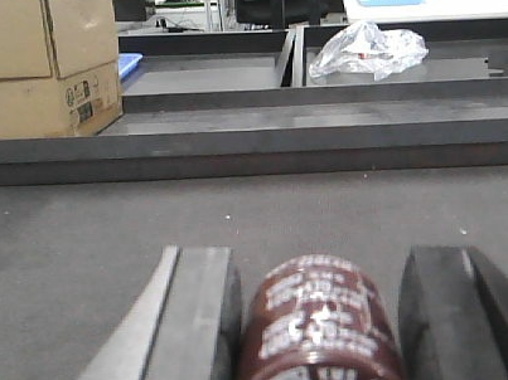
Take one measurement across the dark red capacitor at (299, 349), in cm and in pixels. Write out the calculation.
Physical size ≈ 2.5 cm
Edge pixels: (241, 349), (397, 349)
Size in the image = 397 − 241 = 156 px
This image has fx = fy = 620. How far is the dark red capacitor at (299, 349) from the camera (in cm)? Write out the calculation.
Distance from the camera = focal length × physical size / size in the image = 620 × 2.5 / 156 = 9.9 cm
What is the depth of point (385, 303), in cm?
64.8
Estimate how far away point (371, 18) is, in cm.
195.5
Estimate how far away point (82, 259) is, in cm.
75.5
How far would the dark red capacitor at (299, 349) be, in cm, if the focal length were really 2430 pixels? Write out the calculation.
Distance from the camera = focal length × physical size / size in the image = 2430 × 2.5 / 156 = 38.9 cm
